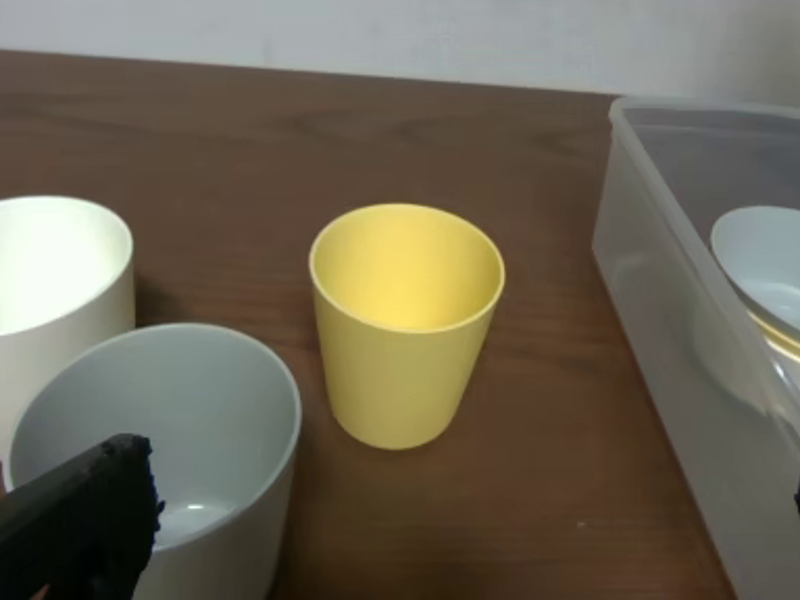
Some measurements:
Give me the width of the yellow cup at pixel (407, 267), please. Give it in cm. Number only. 6.3
